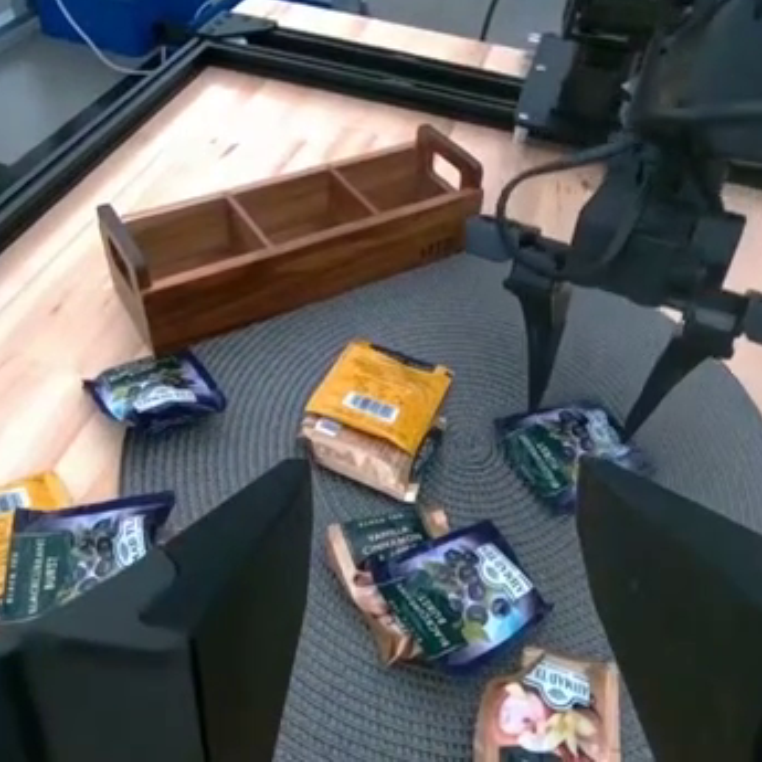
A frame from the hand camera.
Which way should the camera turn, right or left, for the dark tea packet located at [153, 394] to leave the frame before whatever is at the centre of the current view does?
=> right
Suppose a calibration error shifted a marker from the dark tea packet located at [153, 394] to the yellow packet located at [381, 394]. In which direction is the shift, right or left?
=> right
